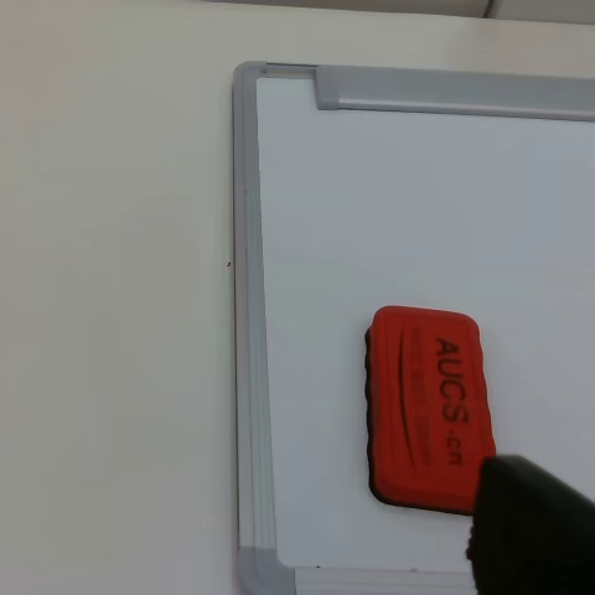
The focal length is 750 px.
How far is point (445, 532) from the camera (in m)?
0.36
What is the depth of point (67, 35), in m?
0.60
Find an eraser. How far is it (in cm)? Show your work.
Pixel: (424, 402)
Opposite edges: (367, 412), (489, 409)
Span in the image = sqrt((489 - 367)**2 + (412 - 409)**2) = 122 px
Physical span ~ 6.1 cm
Distance from the camera = focal length * physical span / span in the image = 750 * 6.1 / 122 = 37.5 cm
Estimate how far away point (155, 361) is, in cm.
41.3
